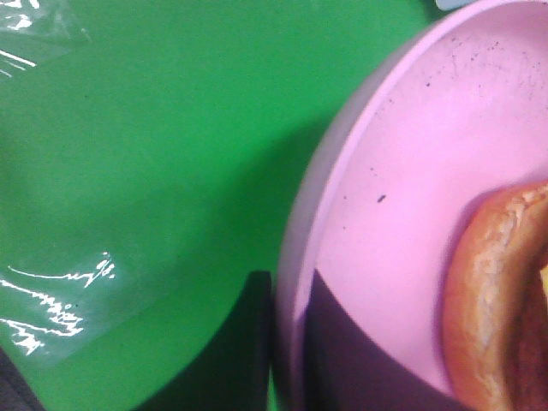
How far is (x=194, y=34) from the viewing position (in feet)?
0.820

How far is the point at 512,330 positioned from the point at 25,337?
0.226 m

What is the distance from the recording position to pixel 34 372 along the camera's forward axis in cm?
22.8

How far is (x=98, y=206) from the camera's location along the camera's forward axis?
23.5 cm

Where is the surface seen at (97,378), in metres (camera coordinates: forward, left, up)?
(0.245, 0.100, -0.107)

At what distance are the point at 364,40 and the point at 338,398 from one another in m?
0.290

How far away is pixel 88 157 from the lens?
23.0 centimetres

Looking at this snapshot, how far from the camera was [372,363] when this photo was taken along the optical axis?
0.246 ft

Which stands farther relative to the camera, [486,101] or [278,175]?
[278,175]

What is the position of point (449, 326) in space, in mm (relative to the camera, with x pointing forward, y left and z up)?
(158, -64, -50)

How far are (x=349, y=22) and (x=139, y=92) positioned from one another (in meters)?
0.157

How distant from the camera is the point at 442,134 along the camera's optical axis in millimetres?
147

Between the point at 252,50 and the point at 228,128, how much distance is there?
5.1 cm

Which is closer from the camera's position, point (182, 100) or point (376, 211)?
point (376, 211)

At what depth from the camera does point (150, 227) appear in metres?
0.250

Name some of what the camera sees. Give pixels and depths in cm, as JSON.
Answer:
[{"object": "bun", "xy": [491, 300], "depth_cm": 15.2}]

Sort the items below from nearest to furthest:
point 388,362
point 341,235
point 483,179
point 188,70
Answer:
point 388,362 < point 341,235 < point 483,179 < point 188,70

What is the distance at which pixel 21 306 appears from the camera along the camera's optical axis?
0.222 metres
